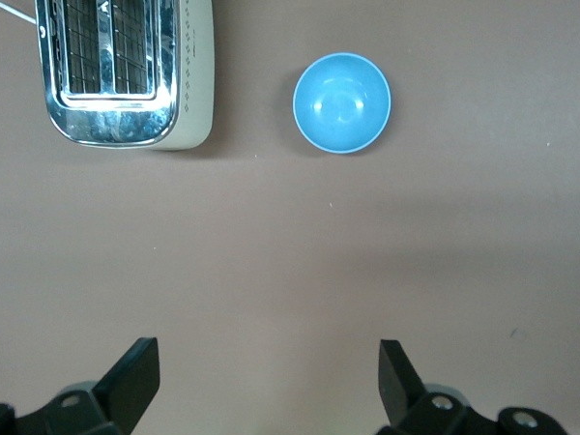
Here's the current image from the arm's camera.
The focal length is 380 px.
Quick one: depth of the point at column 108, row 189 in cm? Just the number.
Answer: 61.5
Determine whether the point at column 403, row 131 or the point at column 93, row 112 is closer to the camera.
Answer: point at column 93, row 112
How much distance separates the camera from the point at column 261, row 157 in cm? Just the number.
Answer: 59.5
